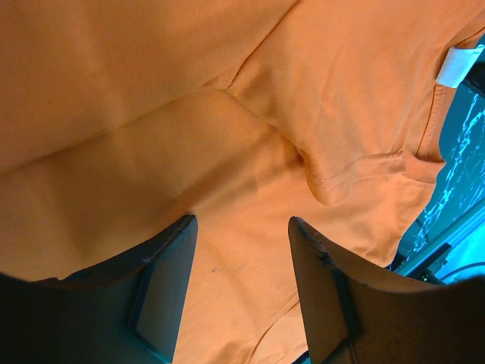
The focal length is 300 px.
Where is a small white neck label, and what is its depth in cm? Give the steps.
Pixel: (460, 60)
Edges: (447, 55), (469, 70)
Apparent size = √((469 - 447)² + (70 - 55)²) = 27 px
Real size ≈ 2.0 cm
Distance from the camera = focal length · real size / apparent size = 300 · 2.0 / 27 = 22.2 cm
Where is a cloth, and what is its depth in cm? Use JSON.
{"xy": [246, 115], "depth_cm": 14.1}
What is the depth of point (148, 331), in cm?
8.4
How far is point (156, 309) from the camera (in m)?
0.091
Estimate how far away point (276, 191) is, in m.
0.179
